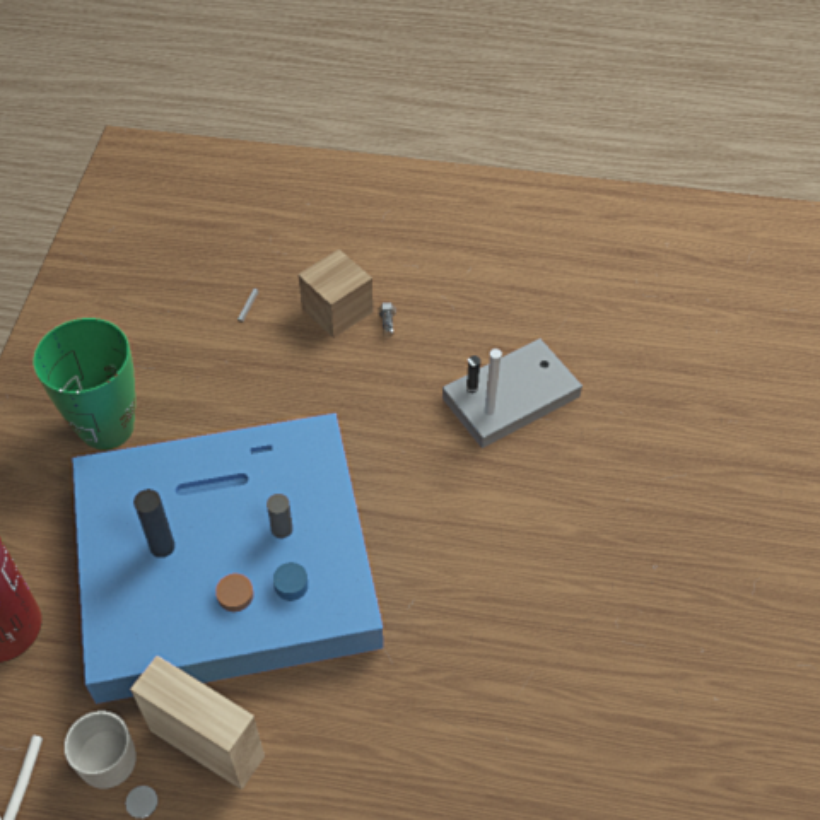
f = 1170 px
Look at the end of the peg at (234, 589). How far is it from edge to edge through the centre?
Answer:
about 0.9 inches
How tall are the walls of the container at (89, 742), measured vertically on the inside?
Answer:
about 1.1 inches
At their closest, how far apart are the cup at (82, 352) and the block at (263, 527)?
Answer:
about 0.7 inches
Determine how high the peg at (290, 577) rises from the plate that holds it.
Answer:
about 0.4 inches
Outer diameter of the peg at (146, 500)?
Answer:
about 0.7 inches
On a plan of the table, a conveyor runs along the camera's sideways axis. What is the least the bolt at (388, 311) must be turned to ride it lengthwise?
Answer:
about 87 degrees
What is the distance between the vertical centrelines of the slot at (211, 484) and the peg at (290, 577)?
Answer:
about 3.8 inches
